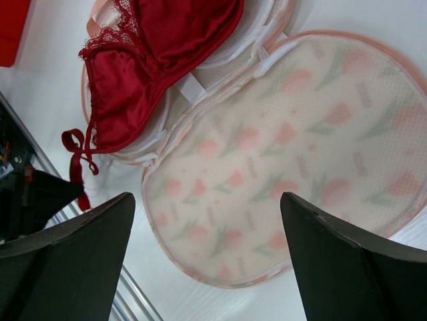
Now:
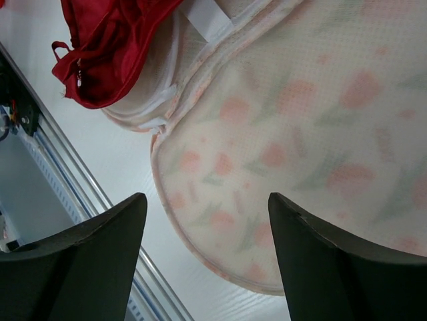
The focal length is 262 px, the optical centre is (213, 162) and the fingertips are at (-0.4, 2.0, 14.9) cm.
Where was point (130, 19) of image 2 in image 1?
[141, 84]
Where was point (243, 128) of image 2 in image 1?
[213, 160]
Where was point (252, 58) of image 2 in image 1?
[219, 113]
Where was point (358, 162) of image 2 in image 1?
[288, 179]
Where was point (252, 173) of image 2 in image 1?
[220, 192]
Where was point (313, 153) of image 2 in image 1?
[261, 175]
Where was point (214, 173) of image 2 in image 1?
[192, 195]
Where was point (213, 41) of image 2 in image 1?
[193, 102]
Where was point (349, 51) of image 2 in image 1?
[277, 111]
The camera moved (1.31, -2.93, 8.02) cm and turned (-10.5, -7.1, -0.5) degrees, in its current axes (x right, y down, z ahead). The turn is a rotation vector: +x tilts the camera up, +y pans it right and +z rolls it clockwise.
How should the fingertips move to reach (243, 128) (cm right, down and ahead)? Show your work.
In image 1: (213, 160)
Lens distortion: small
Without the rotation = (213, 160) rotated by (10.5, 7.1, 0.5) degrees = (246, 111)
Parallax in y = 111 - 128 = -17 px
Pixels from centre = 111 - 162 = -51 px
Depth = (focal length × move down - pixels from centre × move ahead) / parallax = (262 × (-2.93) - (-51) × 8.02) / (-17) = (-767.66 - (-409.02)) / (-17) = -358.64 / (-17) = 21.1 cm
Right of the camera = (x - centre x) × depth / focal length = (243 - 213) × 21.1 / 262 = 2.4 cm
Down from the camera = (y - centre y) × depth / focal length = (128 - 162) × 21.1 / 262 = -2.7 cm
Offset = (right, down, depth) - fingertips = (2.4, -2.7, 21.1) - (-0.4, 2.0, 14.9) = (2.8, -4.7, 6.2) cm
Between the fingers? no
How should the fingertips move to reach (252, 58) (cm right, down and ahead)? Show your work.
In image 1: (219, 113)
Lens distortion: small
Without the rotation = (219, 113) rotated by (10.5, 7.1, 0.5) degrees = (254, 60)
Parallax in x = 254 - 252 = 2 px, too small to triangulate
Depth by eye ≈ 18.3 cm
Right of the camera = (x - centre x) × depth / focal length = (252 - 213) × 18.3 / 262 = 2.7 cm
Down from the camera = (y - centre y) × depth / focal length = (58 - 162) × 18.3 / 262 = -7.3 cm
Offset = (right, down, depth) - fingertips = (2.7, -7.3, 18.3) - (-0.4, 2.0, 14.9) = (3.1, -9.3, 3.4) cm
Between the fingers? no
